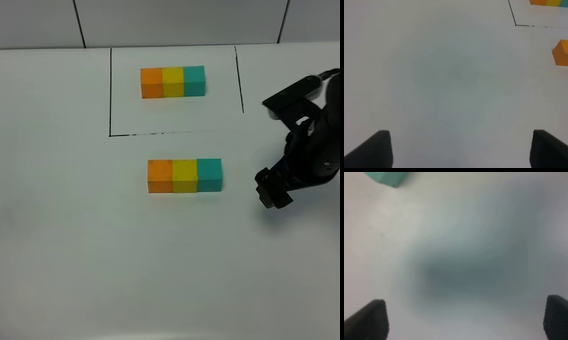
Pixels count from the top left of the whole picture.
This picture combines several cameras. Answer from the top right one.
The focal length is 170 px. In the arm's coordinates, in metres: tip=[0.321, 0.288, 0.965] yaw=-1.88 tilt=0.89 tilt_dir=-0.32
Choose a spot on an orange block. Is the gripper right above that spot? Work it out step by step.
Orange block: at (561, 52)
Where the gripper would land: (454, 163)
Error right in the image ≈ 0.228 m
Error up in the image ≈ 0.215 m
Image right, in the arm's axes = (cos(yaw), sin(yaw)) = (cos(-1.88), sin(-1.88)) = (-0.304, -0.953)
Image up, in the arm's axes = (-sin(yaw), cos(yaw)) = (0.953, -0.304)
Move = error right × image right + error up × image up = 0.228 × (-0.304, -0.953) + 0.215 × (0.953, -0.304) = (0.136, -0.283) m
Target = tip + move = (0.321, 0.288) + (0.136, -0.283) = (0.457, 0.005) m
Distance to move = √(0.136² + (-0.283)²) = 0.314 m
Lined up (within 0.02 m)? 0.314 ≥ 0.02, so no
